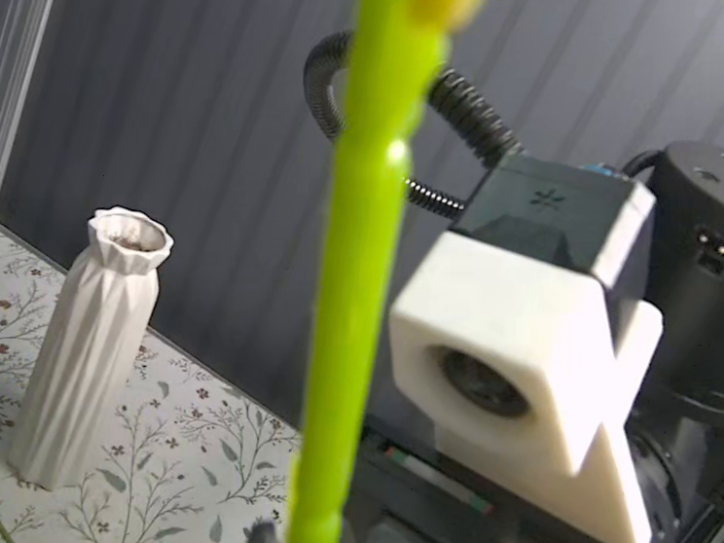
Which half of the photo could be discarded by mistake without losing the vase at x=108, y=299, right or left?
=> right
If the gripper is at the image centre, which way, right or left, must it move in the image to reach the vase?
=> left
